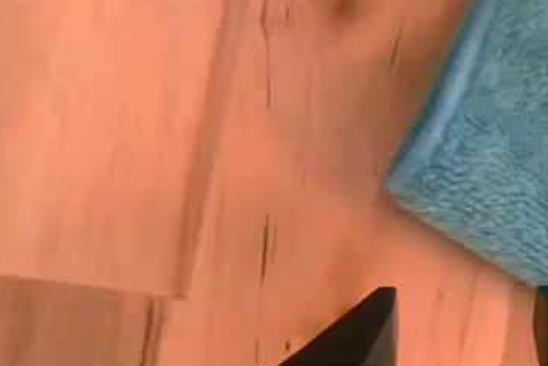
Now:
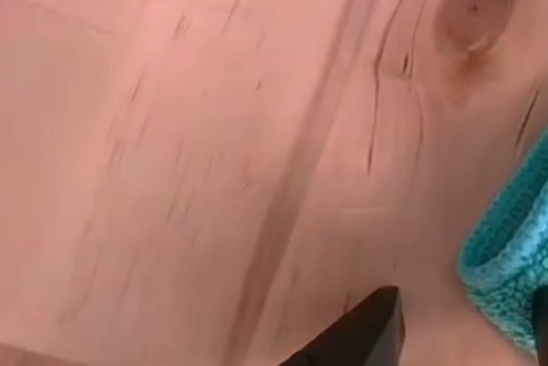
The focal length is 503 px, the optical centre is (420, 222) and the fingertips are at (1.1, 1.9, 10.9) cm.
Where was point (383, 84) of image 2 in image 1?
[270, 33]
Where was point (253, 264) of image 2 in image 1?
[187, 191]
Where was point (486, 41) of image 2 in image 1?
out of view
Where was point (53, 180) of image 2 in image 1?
[14, 150]
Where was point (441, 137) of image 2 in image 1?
[326, 70]
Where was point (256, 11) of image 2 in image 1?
out of view
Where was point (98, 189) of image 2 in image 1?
[53, 152]
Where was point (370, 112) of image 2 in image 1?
[263, 58]
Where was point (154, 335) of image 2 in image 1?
[118, 255]
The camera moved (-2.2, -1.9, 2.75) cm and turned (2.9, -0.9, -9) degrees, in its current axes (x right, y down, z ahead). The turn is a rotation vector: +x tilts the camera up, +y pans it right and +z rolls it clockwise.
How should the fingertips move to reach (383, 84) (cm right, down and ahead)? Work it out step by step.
Match in image 1: (270, 33)
Lens distortion: small
With the camera's turn undone = (270, 33) rotated by (-2.9, 0.9, 9) degrees = (310, 42)
Shift in x = 310 - 383 = -73 px
Pixels from centre = 310 - 420 = -110 px
Depth = (focal length × move right - pixels from centre × move ahead) / shift = (503 × (-2.2) - (-110) × 2.75) / (-73) = (-1106.6 - (-302.5)) / (-73) = -804.1 / (-73) = 11.0 cm
Right of the camera = (x - centre x) × depth / focal length = (383 - 420) × 11.0 / 503 = -0.8 cm
Down from the camera = (y - centre y) × depth / focal length = (84 - 222) × 11.0 / 503 = -3.0 cm
Offset = (right, down, depth) - fingertips = (-0.8, -3.0, 11.0) - (1.1, 1.9, 10.9) = (-1.9, -4.9, 0.1) cm
Between the fingers? no
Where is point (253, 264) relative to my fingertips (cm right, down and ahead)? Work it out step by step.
Match in image 1: (187, 191)
Lens distortion: small
With the camera's turn undone = (187, 191) rotated by (-2.9, 0.9, 9) degrees = (203, 181)
Shift in y = 181 - 264 = -83 px
Pixels from centre = 181 - 222 = -41 px
Depth = (focal length × move down - pixels from centre × move ahead) / shift = (503 × (-1.9) - (-41) × 2.75) / (-83) = (-955.7 - (-112.75)) / (-83) = -842.95 / (-83) = 10.2 cm
Right of the camera = (x - centre x) × depth / focal length = (253 - 420) × 10.2 / 503 = -3.4 cm
Down from the camera = (y - centre y) × depth / focal length = (264 - 222) × 10.2 / 503 = 0.9 cm
Offset = (right, down, depth) - fingertips = (-3.4, 0.9, 10.2) - (1.1, 1.9, 10.9) = (-4.5, -1.0, -0.7) cm
Between the fingers? maybe
